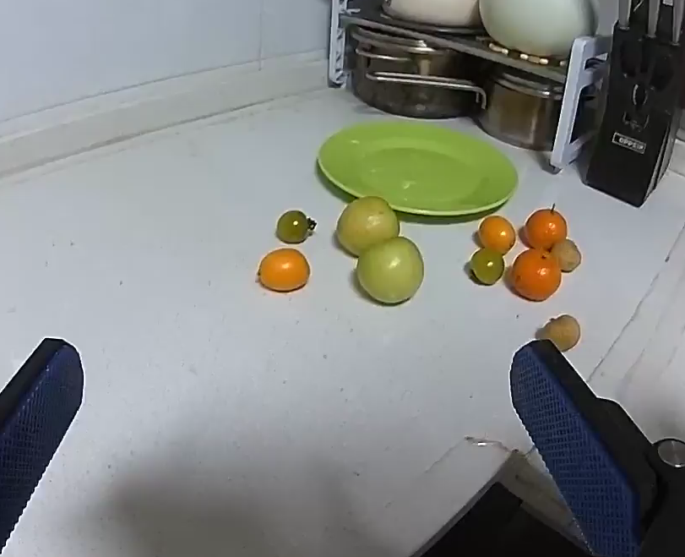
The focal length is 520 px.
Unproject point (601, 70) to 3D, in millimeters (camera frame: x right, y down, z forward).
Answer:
(343, -252, 575)

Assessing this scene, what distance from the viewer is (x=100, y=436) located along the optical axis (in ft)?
0.923

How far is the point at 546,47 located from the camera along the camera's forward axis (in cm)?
54.6

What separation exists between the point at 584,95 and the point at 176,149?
52.8cm

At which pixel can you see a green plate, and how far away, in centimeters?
(417,167), 58.2 centimeters

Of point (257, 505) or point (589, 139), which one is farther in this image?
point (589, 139)

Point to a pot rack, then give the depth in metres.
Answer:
(438, 45), 0.642 metres

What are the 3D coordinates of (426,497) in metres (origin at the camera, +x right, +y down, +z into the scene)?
(0.048, 0.124, 0.273)

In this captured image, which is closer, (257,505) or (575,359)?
(257,505)

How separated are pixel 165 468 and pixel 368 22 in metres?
0.642

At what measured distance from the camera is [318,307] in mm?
395

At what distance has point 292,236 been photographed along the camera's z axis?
44.9 cm

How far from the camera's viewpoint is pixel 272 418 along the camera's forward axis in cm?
31.0

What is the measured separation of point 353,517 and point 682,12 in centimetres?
52.6

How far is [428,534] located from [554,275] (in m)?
0.233

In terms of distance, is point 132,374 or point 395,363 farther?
point 395,363

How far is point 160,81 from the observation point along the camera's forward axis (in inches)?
24.49

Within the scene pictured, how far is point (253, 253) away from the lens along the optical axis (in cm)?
44.3

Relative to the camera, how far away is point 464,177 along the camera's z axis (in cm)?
57.0
